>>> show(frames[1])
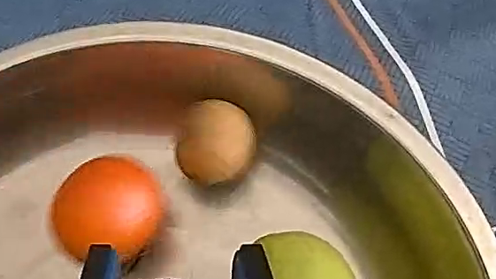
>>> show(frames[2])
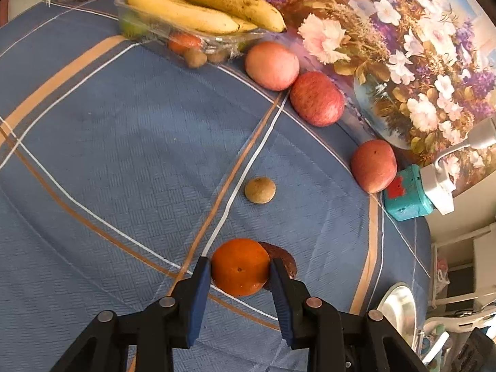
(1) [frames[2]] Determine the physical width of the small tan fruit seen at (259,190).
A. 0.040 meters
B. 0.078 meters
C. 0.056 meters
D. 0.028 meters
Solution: D
